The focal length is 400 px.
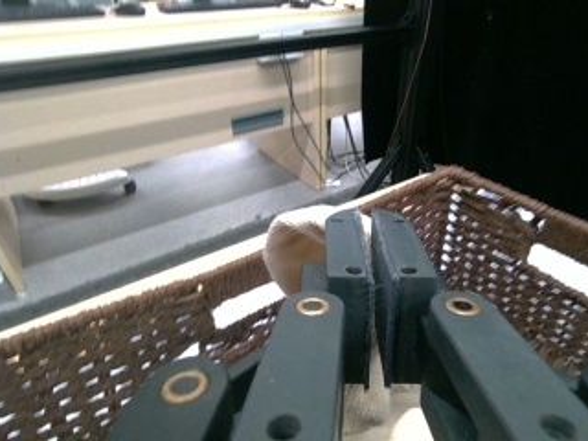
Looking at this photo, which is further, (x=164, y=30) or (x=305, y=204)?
(x=305, y=204)

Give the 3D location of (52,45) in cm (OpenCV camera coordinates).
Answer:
(-64.4, -47.0, 111.2)

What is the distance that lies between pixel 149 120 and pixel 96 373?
122.0 centimetres

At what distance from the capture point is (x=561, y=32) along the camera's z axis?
3.550 feet

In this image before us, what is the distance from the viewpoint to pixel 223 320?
10.58 inches

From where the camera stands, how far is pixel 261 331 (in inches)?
11.22

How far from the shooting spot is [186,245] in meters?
1.510

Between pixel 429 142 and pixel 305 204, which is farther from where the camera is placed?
pixel 305 204

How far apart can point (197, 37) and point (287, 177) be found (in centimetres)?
81.3

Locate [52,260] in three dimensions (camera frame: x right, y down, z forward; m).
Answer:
(-0.856, 0.141, 1.480)

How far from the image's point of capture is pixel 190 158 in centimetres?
214.5

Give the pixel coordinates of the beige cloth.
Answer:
(296,241)

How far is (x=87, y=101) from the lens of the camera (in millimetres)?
1218

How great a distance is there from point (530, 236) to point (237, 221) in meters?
1.395

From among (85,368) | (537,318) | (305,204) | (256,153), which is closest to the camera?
(85,368)

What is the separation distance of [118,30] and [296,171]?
95.3 cm

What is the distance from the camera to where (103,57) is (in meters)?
0.916

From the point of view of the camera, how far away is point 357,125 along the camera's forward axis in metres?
1.816
